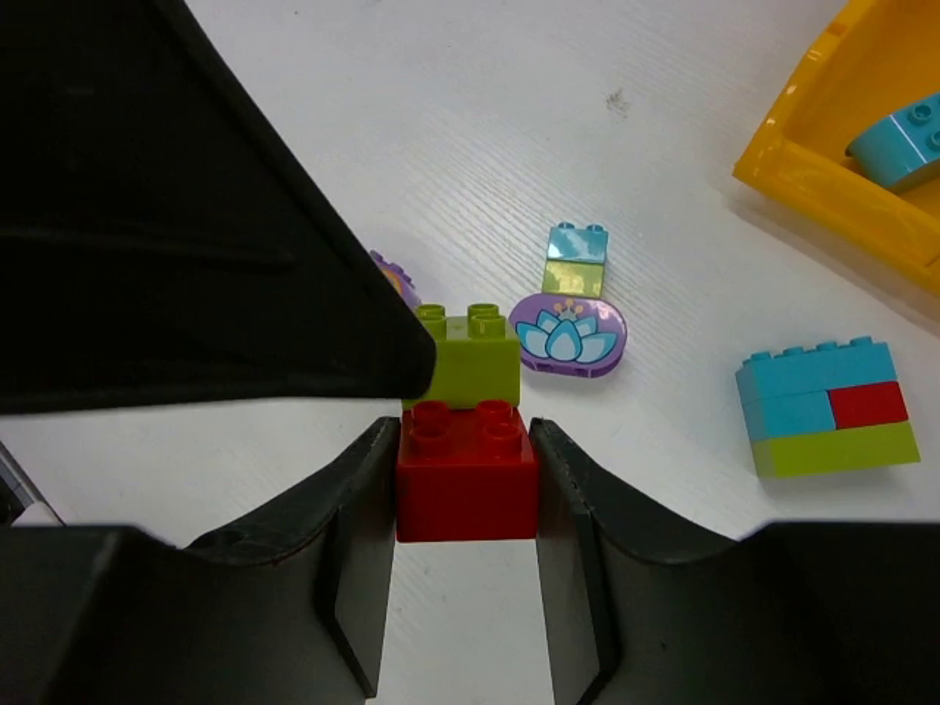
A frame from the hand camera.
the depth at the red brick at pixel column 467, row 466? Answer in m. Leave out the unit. 0.123
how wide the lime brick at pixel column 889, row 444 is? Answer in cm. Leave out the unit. 1.8
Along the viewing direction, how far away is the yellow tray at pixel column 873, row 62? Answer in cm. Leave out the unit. 33.2
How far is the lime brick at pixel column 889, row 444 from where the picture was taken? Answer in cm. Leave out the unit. 26.6
